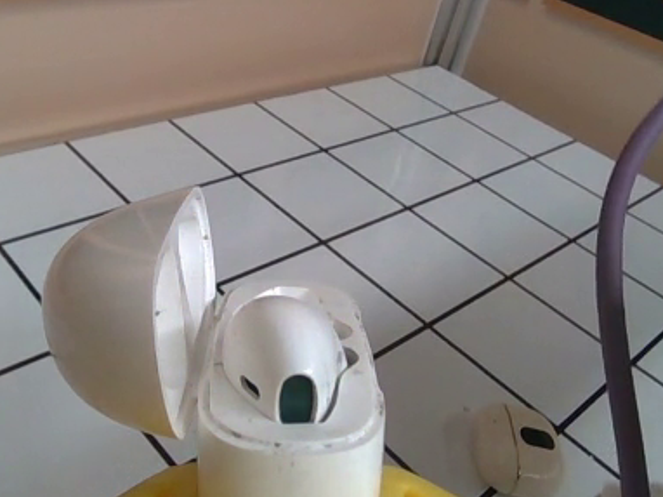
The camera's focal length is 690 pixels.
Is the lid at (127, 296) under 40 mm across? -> yes
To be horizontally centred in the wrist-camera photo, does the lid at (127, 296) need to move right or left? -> right
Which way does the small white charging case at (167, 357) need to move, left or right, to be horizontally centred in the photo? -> right
